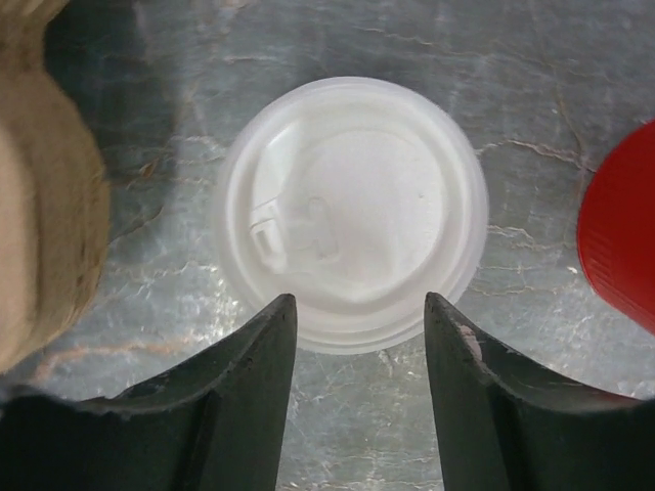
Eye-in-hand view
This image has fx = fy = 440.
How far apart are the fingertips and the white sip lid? 38 millimeters
